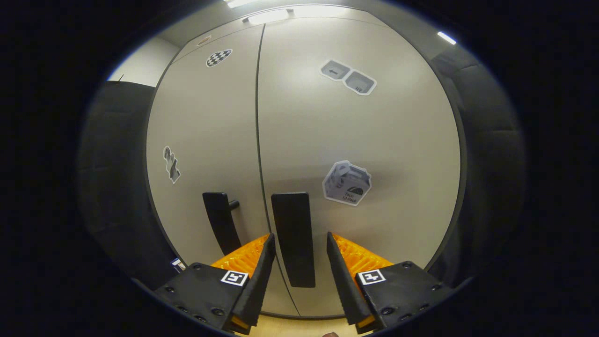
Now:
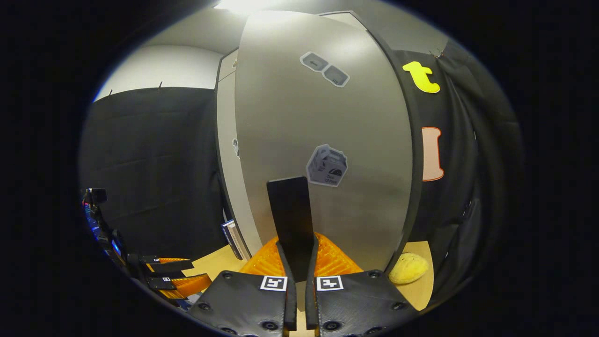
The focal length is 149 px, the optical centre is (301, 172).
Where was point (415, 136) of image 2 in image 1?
[461, 145]
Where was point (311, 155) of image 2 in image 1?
moved
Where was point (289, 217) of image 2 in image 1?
moved
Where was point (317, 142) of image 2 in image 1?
moved
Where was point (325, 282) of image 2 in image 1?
on the gripper
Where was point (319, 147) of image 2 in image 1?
moved
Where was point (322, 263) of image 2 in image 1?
on the gripper
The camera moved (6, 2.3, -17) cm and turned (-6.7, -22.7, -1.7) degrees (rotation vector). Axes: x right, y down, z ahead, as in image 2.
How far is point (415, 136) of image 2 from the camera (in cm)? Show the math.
Match in image 1: (461, 145)
Lens distortion: too large to triangulate
Depth by eye ≈ 18.1 cm
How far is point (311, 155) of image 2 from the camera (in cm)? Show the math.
Match in image 1: it moved, so can't triangulate
Depth by eye ≈ 14.9 cm
